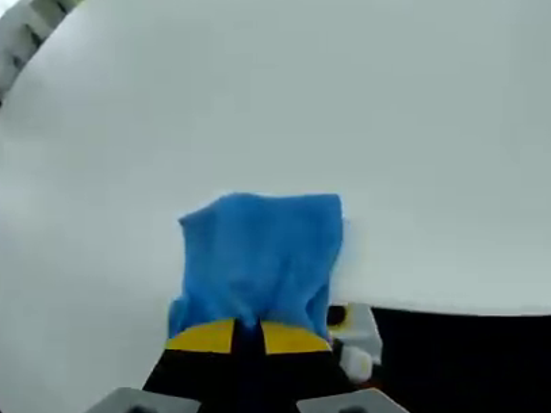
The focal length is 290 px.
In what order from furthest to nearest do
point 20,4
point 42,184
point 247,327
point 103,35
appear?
1. point 20,4
2. point 103,35
3. point 42,184
4. point 247,327

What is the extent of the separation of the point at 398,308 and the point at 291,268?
2.49 inches

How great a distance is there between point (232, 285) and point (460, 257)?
0.121 metres

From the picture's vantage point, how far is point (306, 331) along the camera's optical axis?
0.097 m

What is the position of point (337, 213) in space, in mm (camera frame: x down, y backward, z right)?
(3, -125, 28)

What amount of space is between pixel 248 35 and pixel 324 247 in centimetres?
21.3

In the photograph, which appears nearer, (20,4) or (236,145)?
(236,145)

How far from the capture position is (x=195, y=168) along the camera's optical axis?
0.610 ft

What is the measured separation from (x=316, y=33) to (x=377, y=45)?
0.181 ft

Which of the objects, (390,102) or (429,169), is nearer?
(429,169)

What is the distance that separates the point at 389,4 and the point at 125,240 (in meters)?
0.317

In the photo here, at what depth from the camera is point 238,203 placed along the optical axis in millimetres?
120

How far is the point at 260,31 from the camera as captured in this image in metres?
0.231

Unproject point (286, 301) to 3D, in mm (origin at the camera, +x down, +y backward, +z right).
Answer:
(37, -109, 5)

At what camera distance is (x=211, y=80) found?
0.712 feet

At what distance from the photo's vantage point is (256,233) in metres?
0.117

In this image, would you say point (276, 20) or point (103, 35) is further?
point (103, 35)

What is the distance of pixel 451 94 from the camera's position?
6.58 inches

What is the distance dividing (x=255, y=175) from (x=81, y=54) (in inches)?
15.34

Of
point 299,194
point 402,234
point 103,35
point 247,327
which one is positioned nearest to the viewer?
point 247,327

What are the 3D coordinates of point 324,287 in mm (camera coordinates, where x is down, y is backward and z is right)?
(34, -116, 21)

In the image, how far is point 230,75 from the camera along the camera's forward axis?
8.48 inches

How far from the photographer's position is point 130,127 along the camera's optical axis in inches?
8.60
